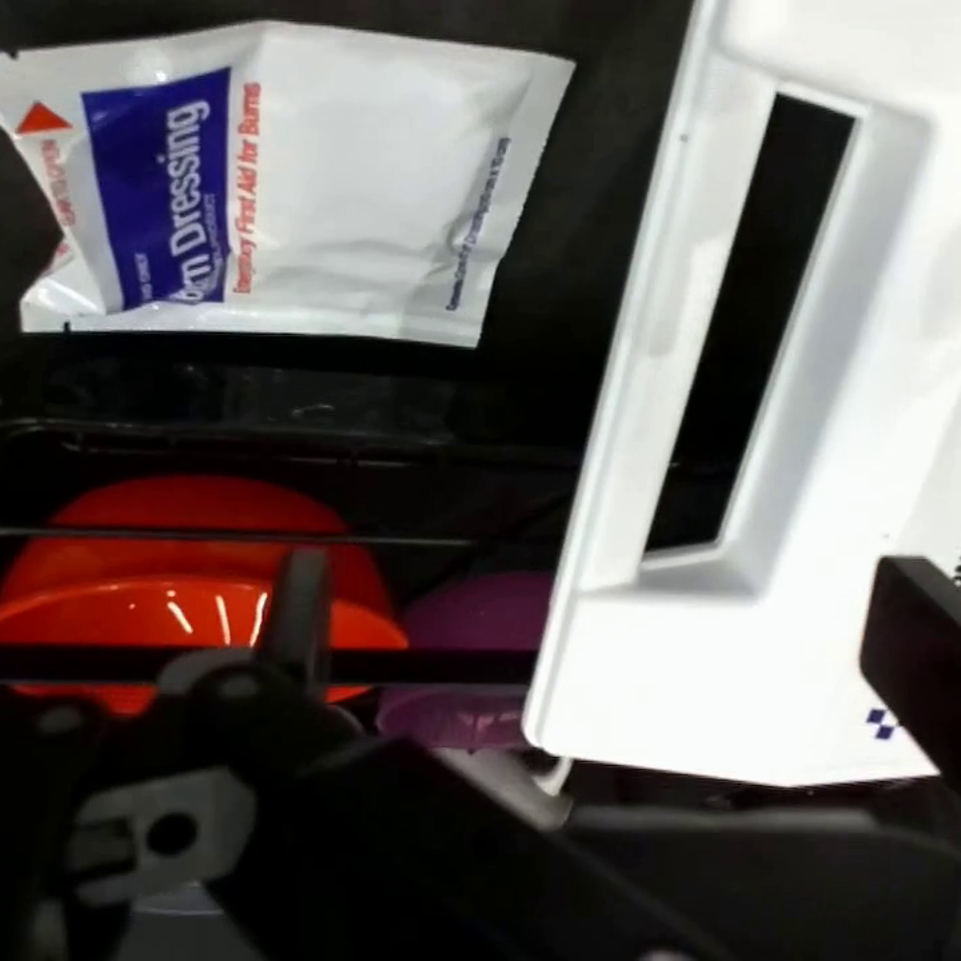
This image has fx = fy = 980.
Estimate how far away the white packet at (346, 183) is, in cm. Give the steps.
Real size ≈ 12.5 cm
Opposite edges: (32, 171), (527, 190)
Size in pixels = sqrt((527 - 32)^2 + (190 - 171)^2) = 495 px
Distance from the camera = focal length * real size / size in pixels = 980 * 12.5 / 495 = 24.7 cm
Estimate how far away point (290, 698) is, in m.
0.111
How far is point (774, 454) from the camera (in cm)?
21.9
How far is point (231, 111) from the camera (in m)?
0.239
